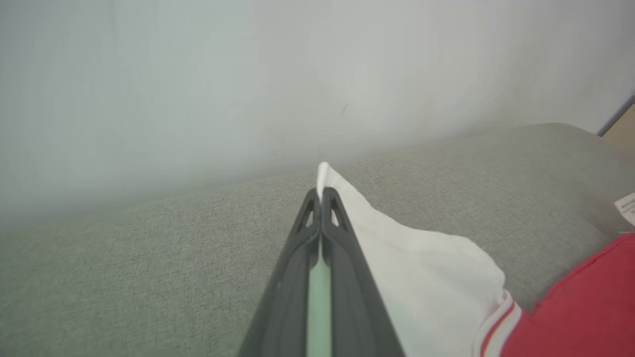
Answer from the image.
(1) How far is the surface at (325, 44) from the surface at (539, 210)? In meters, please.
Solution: 0.328
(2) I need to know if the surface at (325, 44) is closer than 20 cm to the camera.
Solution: nope
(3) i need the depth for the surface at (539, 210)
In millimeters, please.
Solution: 267
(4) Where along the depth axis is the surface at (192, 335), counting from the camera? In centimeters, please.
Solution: 14.1
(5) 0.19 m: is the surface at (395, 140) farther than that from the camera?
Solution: yep
